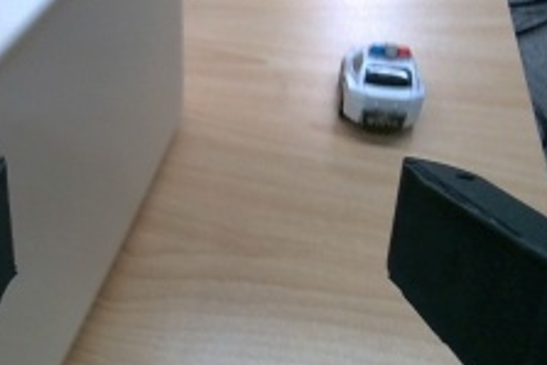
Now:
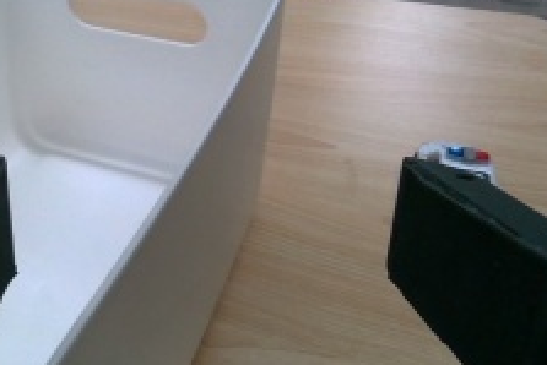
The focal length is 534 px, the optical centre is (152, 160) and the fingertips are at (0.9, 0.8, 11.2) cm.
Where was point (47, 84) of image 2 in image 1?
out of view
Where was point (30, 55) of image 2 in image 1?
out of view
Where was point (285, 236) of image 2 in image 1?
[212, 147]
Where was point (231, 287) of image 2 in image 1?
[154, 199]
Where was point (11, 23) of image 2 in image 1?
out of view
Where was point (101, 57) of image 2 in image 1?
out of view
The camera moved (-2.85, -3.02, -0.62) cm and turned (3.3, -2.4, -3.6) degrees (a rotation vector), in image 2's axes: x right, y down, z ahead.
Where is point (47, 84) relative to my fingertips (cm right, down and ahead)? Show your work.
In image 1: out of view, so can't triangulate
Depth ≈ 33.8 cm
Right of the camera = (x − centre x) × depth / focal length = (47 − 152) × 33.8 / 534 = -6.6 cm
Down from the camera = (y − centre y) × depth / focal length = (84 − 160) × 33.8 / 534 = -4.8 cm
Offset = (right, down, depth) − fingertips = (-6.6, -4.8, 33.8) − (0.9, 0.8, 11.2) = (-7.5, -5.6, 22.6) cm
Would closing now pinch that exact spot? no
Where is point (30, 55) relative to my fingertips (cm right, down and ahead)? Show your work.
In image 1: out of view, so can't triangulate
Depth ≈ 33.0 cm
Right of the camera = (x − centre x) × depth / focal length = (30 − 152) × 33.0 / 534 = -7.5 cm
Down from the camera = (y − centre y) × depth / focal length = (55 − 160) × 33.0 / 534 = -6.5 cm
Offset = (right, down, depth) − fingertips = (-7.5, -6.5, 33.0) − (0.9, 0.8, 11.2) = (-8.4, -7.3, 21.8) cm
Would closing now pinch that exact spot? no
